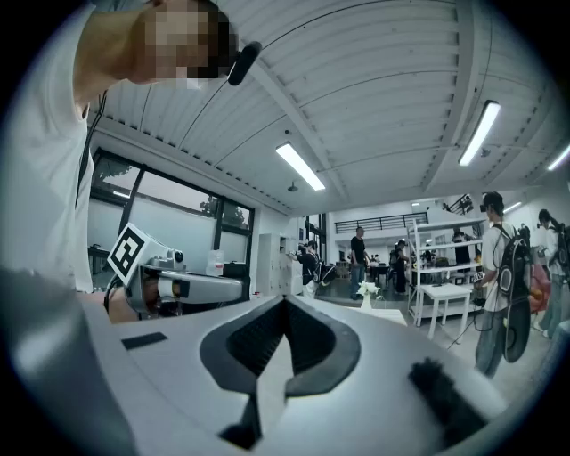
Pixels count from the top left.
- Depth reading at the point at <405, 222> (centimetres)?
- 410 centimeters
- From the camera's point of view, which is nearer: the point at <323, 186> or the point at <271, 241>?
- The point at <323, 186>
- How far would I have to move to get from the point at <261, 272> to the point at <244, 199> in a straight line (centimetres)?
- 177 centimeters
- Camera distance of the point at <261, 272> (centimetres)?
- 296 centimeters
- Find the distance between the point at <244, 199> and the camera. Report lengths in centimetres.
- 311 centimeters
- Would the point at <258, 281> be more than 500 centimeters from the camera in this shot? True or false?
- False
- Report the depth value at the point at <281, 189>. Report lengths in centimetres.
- 314 centimeters
